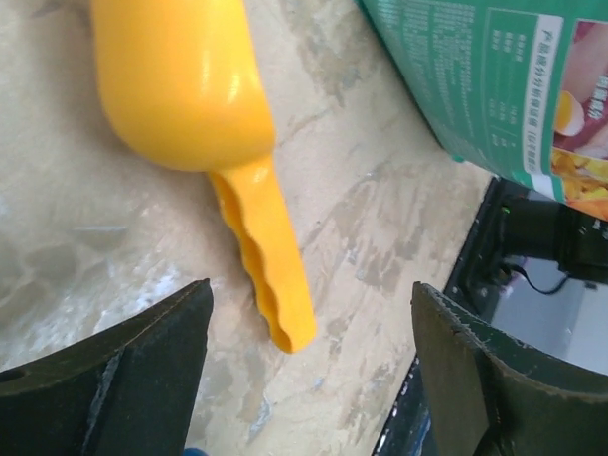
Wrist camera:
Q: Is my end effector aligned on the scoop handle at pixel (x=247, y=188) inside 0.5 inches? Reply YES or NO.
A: NO
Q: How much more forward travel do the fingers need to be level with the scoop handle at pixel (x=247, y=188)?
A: roughly 4.3 centimeters
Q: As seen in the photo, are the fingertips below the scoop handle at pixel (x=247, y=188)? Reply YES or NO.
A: YES
